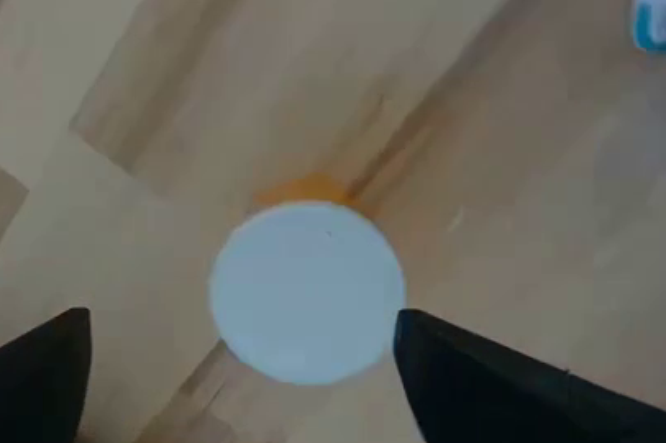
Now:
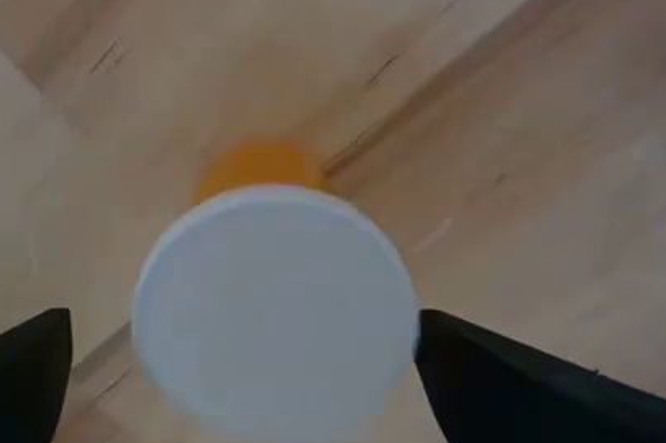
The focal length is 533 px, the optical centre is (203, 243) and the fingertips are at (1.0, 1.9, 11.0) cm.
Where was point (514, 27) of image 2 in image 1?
[471, 56]
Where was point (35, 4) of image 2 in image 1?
[119, 113]
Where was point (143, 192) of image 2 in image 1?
[214, 234]
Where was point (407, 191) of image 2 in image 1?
[417, 197]
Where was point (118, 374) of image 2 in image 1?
[220, 383]
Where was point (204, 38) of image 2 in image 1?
[240, 111]
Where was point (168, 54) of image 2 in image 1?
[217, 128]
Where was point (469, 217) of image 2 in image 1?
[472, 212]
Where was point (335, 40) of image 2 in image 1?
[337, 92]
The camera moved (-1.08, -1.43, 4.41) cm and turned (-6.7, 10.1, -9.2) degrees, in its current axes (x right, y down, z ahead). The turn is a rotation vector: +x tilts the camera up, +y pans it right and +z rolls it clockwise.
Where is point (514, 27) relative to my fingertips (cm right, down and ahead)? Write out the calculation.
In image 1: (471, 56)
Lens distortion: small
With the camera's turn undone = (471, 56) rotated by (6.7, -10.1, 9.2) degrees = (400, 37)
Parallax in x = 400 - 514 = -114 px
Pixels from centre = 400 - 203 = 197 px
Depth = (focal length · move right - pixels from centre · move ahead) / parallax = (533 · (-1.08) - 197 · 4.41) / (-114) = (-575.64 - 868.77) / (-114) = -1444.41 / (-114) = 12.7 cm
Right of the camera = (x - centre x) · depth / focal length = (514 - 203) · 12.7 / 533 = 7.4 cm
Down from the camera = (y - centre y) · depth / focal length = (27 - 243) · 12.7 / 533 = -5.1 cm
Offset = (right, down, depth) - fingertips = (7.4, -5.1, 12.7) - (1.0, 1.9, 11.0) = (6.4, -7.0, 1.7) cm
Is that point where the fingertips would close? no
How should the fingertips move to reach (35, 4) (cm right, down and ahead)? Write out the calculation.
In image 1: (119, 113)
Lens distortion: small, but the shift is too small to rely on once the turn is undone
Depth by eye ≈ 13.4 cm
Right of the camera = (x - centre x) · depth / focal length = (35 - 203) · 13.4 / 533 = -4.2 cm
Down from the camera = (y - centre y) · depth / focal length = (4 - 243) · 13.4 / 533 = -6.0 cm
Offset = (right, down, depth) - fingertips = (-4.2, -6.0, 13.4) - (1.0, 1.9, 11.0) = (-5.2, -7.9, 2.4) cm
Is that point where the fingertips would close? no
